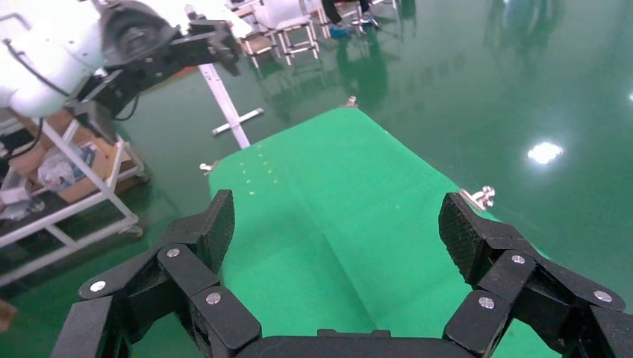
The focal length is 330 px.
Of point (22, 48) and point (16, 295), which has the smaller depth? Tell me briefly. Going with point (22, 48).
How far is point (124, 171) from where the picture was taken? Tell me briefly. About 2.4 m.
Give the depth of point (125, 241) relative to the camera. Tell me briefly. 2.0 m or so.
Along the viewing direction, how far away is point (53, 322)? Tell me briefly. Its depth is about 1.7 m.
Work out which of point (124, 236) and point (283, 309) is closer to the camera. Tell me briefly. point (283, 309)
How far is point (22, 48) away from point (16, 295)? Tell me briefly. Somewhere around 2.2 m.
